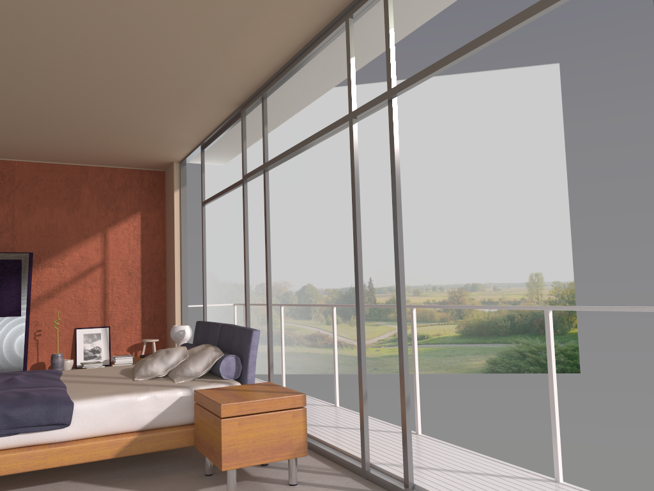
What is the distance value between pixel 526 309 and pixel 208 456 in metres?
2.19

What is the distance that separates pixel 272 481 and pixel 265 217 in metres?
2.47

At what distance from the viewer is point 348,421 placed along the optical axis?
4.95 m

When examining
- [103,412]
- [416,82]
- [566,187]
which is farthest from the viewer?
[566,187]

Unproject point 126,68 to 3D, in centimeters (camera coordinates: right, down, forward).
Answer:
(-171, -150, 482)

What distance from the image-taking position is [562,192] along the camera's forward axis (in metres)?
23.1

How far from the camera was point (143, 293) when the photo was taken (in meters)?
8.40

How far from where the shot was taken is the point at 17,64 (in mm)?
4661

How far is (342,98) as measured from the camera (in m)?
25.3

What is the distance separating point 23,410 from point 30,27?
2642 mm

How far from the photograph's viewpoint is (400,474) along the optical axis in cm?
350

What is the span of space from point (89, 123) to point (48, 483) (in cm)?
395

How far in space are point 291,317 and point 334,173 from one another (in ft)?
21.8

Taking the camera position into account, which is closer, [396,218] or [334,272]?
[396,218]

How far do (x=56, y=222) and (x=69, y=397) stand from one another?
4845 mm

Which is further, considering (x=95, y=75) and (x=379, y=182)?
(x=379, y=182)

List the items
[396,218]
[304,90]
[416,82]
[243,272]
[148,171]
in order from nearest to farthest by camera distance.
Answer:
[416,82]
[396,218]
[304,90]
[148,171]
[243,272]

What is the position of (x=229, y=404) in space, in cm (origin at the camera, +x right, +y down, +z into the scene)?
(-58, 95, 339)

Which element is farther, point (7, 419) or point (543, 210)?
point (543, 210)

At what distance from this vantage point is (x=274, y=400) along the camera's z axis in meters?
3.52

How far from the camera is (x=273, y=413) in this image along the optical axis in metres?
3.51

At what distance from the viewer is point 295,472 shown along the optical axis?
358cm

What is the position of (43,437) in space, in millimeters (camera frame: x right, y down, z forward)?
(-1776, 1203, 3550)
